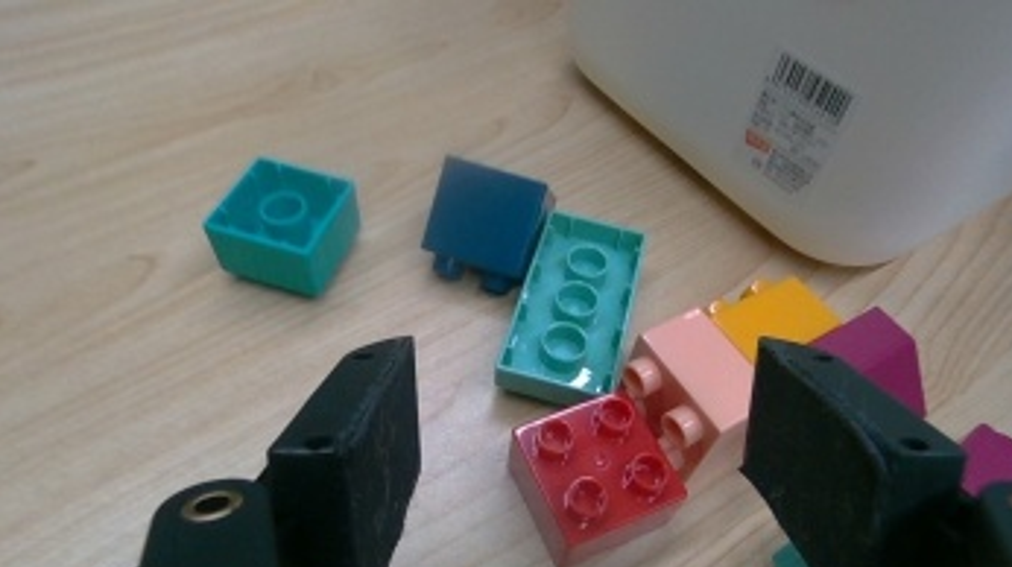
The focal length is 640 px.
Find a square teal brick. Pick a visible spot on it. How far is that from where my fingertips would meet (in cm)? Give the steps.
Where the fingertips would meet: pixel (578, 393), depth ≈ 11.4 cm
Square teal brick: pixel (285, 220), depth ≈ 18.8 cm
Forward = object depth − fingertip depth = 18.8 − 11.4 = 7.4 cm
Right of the fingertips ≈ -8.1 cm
Down from the fingertips ≈ -4.6 cm
Straight-line distance = √(forward² + right² + down²) = √(7.4² + (-8.1)² + (-4.6)²) = 11.9 cm
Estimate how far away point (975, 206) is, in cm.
20.6
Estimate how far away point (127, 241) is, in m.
0.198
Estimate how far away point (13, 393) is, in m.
0.165
